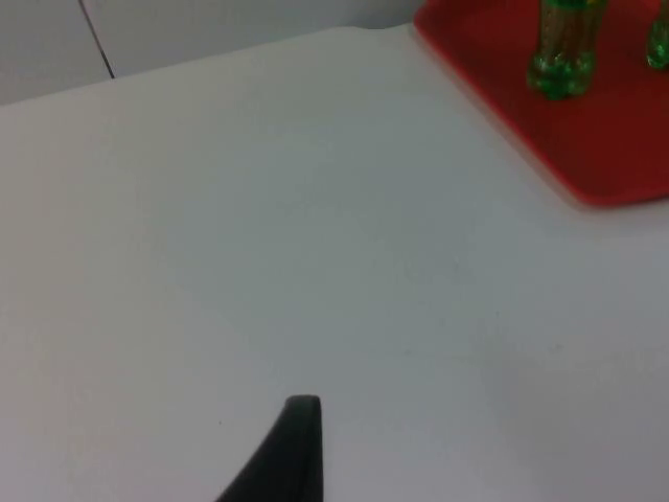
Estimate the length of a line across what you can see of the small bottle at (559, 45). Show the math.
Physical size ≈ 5.1 cm
Edges: (539, 42), (594, 52)
Apparent size = √((594 - 539)² + (52 - 42)²) = 56 px
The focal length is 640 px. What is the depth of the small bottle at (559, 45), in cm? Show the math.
Depth = focal length × physical size / apparent size = 640 × 5.1 / 56 = 58.3 cm
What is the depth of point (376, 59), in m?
0.705
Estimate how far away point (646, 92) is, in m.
0.618
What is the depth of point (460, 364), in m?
0.449
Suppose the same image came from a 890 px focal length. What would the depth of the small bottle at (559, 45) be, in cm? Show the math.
Depth = focal length × physical size / apparent size = 890 × 5.1 / 56 = 81.1 cm
